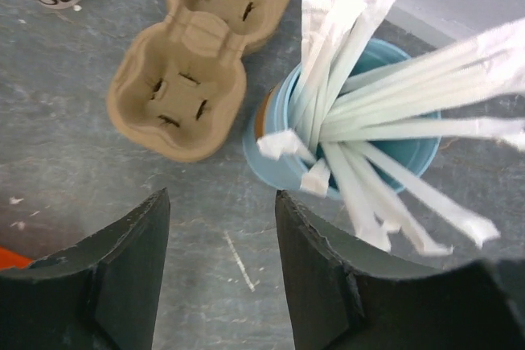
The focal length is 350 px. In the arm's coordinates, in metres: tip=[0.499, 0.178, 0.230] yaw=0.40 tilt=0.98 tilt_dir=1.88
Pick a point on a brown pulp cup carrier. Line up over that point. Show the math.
Brown pulp cup carrier: at (178, 84)
Going straight down, the gripper lands at: (197, 192)
Offset right in the picture ≈ -0.020 m
Offset up in the picture ≈ 0.103 m
Picture right, in the arm's axes = (cos(yaw), sin(yaw)) = (cos(0.40), sin(0.40)) = (0.921, 0.389)
Picture up, in the arm's axes = (-sin(yaw), cos(yaw)) = (-0.389, 0.921)
Move = offset right * picture right + offset up * picture up = -0.020 * (0.921, 0.389) + 0.103 * (-0.389, 0.921) = (-0.058, 0.087) m
Goal = tip + move = (0.499, 0.178) + (-0.058, 0.087) = (0.441, 0.265) m
Length of the move = sqrt((-0.058)^2 + 0.087^2) = 0.105 m
Lined up to begin with (within 0.02 m)? 0.105 >= 0.02, so no
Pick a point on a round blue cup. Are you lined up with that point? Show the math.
Round blue cup: at (413, 152)
Going straight down, the gripper lands at: (197, 192)
Offset right in the picture ≈ 0.139 m
Offset up in the picture ≈ 0.027 m
Picture right, in the arm's axes = (cos(yaw), sin(yaw)) = (cos(0.40), sin(0.40)) = (0.921, 0.389)
Picture up, in the arm's axes = (-sin(yaw), cos(yaw)) = (-0.389, 0.921)
Move = offset right * picture right + offset up * picture up = 0.139 * (0.921, 0.389) + 0.027 * (-0.389, 0.921) = (0.118, 0.079) m
Goal = tip + move = (0.499, 0.178) + (0.118, 0.079) = (0.617, 0.257) m
Length of the move = sqrt(0.118^2 + 0.079^2) = 0.142 m
Lined up (within 0.02 m)? 0.142 >= 0.02, so no
